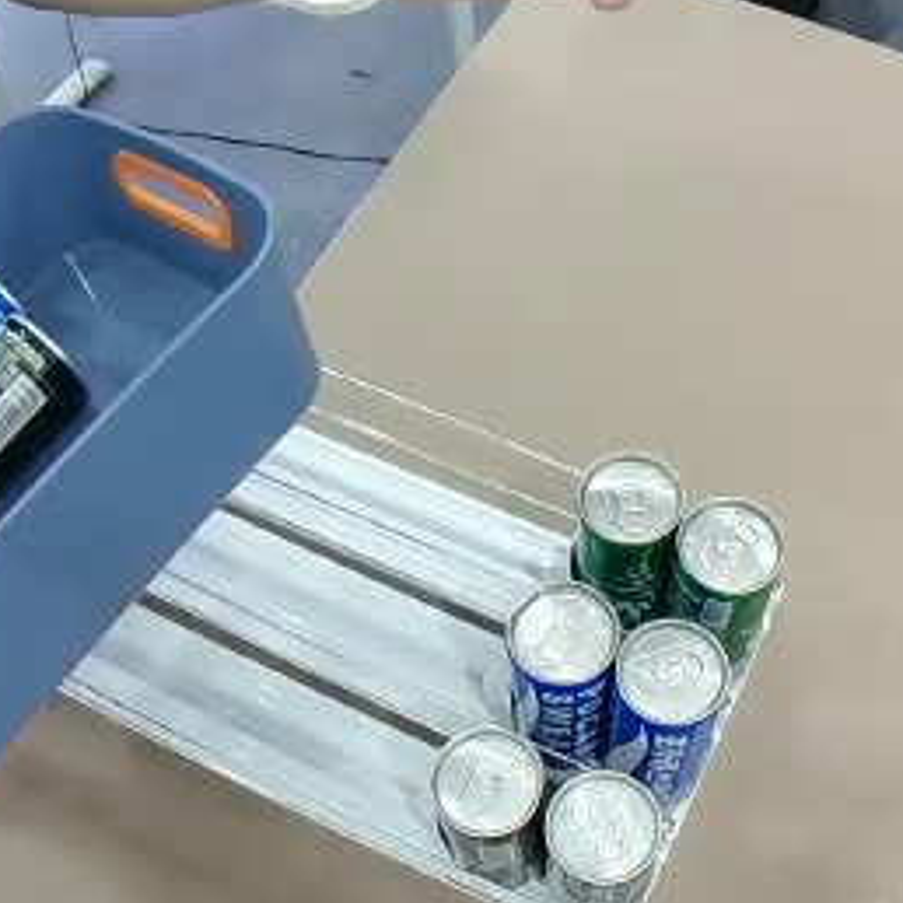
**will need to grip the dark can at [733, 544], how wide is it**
Approx. 4.8 centimetres.

